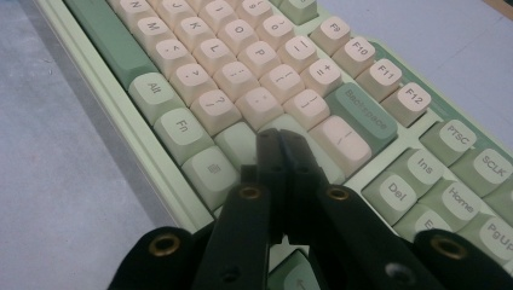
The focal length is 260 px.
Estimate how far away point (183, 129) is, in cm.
11.0
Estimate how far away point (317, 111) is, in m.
0.124
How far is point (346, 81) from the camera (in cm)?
14.1
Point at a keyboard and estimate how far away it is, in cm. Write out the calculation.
Pixel: (242, 79)
Edge pixels: (96, 94), (507, 150)
Apparent size = √((507 - 96)² + (150 - 94)²) = 415 px
Physical size ≈ 20.8 cm
Distance = focal length · physical size / apparent size = 260 · 20.8 / 415 = 13.0 cm
